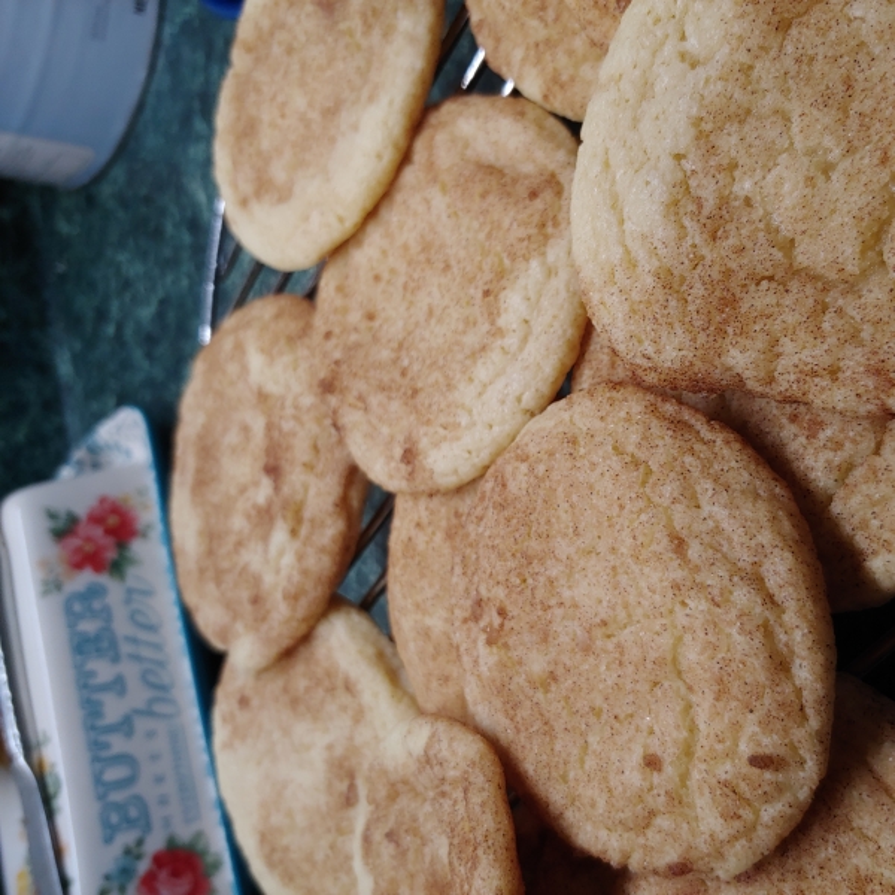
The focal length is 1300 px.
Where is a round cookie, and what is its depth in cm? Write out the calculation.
Pixel: (648, 633)
Opposite edges: (581, 396), (719, 874)
Span in pixels = √((719 - 581)² + (874 - 396)²) = 498 px
Actual span ≈ 8.2 cm
Depth = focal length × actual span / span in pixels = 1300 × 8.2 / 498 = 21.4 cm
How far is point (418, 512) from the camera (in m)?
0.264
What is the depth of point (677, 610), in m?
0.210
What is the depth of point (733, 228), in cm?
20.4
